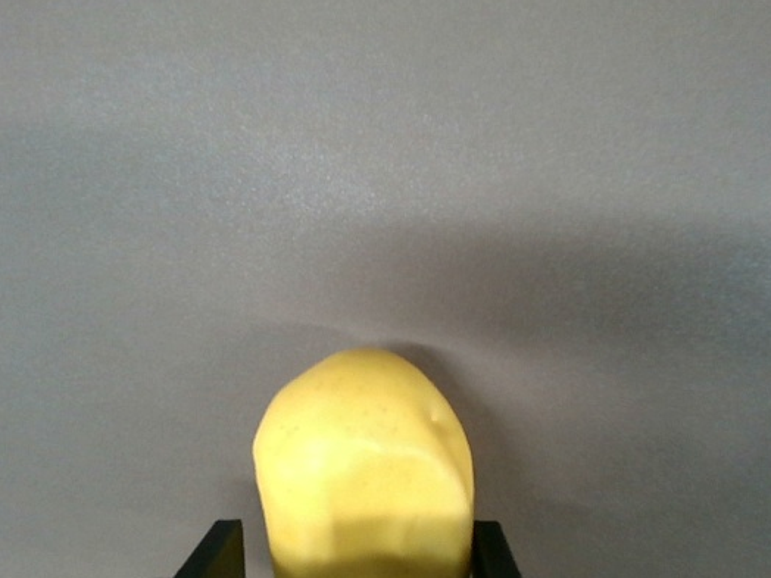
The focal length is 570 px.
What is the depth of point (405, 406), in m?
0.12
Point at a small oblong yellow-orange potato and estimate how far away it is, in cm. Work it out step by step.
Location: (364, 466)
Edges: (271, 545), (472, 512)
Span in pixels = √((472 - 271)² + (545 - 512)²) = 204 px
Physical span ≈ 4.7 cm
Distance = focal length · physical span / span in pixels = 570 · 4.7 / 204 = 13.1 cm
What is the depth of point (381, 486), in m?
0.12
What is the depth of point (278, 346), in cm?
16.4
